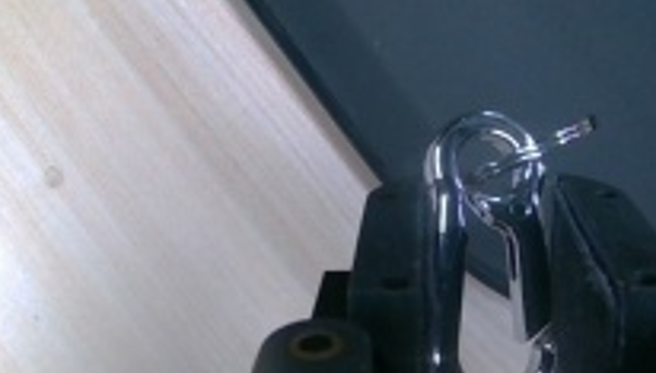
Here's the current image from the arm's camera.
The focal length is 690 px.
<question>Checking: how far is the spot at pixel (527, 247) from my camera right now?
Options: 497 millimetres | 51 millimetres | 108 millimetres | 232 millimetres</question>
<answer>108 millimetres</answer>
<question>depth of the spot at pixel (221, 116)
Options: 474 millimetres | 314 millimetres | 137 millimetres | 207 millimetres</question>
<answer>207 millimetres</answer>
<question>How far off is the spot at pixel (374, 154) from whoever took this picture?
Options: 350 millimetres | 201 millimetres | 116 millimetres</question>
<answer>201 millimetres</answer>
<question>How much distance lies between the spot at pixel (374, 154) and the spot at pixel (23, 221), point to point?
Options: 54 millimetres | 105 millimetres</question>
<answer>105 millimetres</answer>
